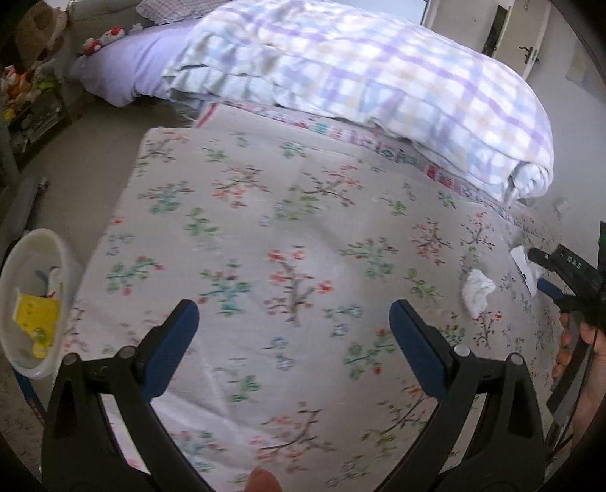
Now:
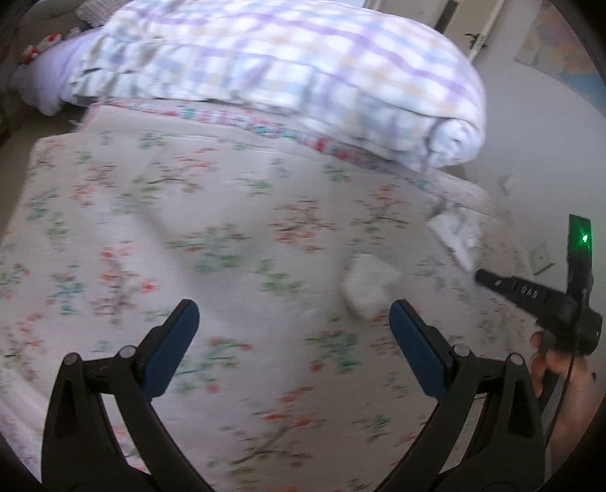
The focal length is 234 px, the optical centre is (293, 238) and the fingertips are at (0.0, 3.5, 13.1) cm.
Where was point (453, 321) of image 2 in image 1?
[520, 328]
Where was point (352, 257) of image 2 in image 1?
[463, 271]
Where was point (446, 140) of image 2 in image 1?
[526, 180]
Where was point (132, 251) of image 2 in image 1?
[304, 255]
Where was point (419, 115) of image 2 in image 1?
[509, 158]
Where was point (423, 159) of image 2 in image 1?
[504, 191]
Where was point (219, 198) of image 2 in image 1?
[371, 214]
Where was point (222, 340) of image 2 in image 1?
[386, 331]
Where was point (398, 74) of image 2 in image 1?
[496, 120]
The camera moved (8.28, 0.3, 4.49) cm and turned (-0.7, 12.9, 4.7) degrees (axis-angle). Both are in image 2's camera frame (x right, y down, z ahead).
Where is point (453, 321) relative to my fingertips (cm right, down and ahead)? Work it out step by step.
Same point in image 1: (520, 328)
Lens distortion: too large to triangulate
Depth ≈ 17.6 cm
Right of the camera ≈ 15.5 cm
Down from the camera ≈ 8.1 cm
From the fingertips = (right, down, depth) - fingertips = (15.5, 8.1, 17.6) - (0.0, 3.5, 13.1) = (15.5, 4.6, 4.5) cm
Is that point where the fingertips would close? no
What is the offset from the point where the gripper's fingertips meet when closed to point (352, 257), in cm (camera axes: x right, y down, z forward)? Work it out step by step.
Same point in image 1: (463, 271)
Lens distortion: too large to triangulate
Depth ≈ 18.6 cm
Right of the camera = (x - centre x) * depth / focal length = (352 - 293) * 18.6 / 234 = 4.7 cm
Down from the camera = (y - centre y) * depth / focal length = (257 - 238) * 18.6 / 234 = 1.5 cm
From the fingertips = (right, down, depth) - fingertips = (4.7, 1.5, 18.6) - (0.0, 3.5, 13.1) = (4.7, -2.0, 5.5) cm
Is that point where the fingertips would close? no
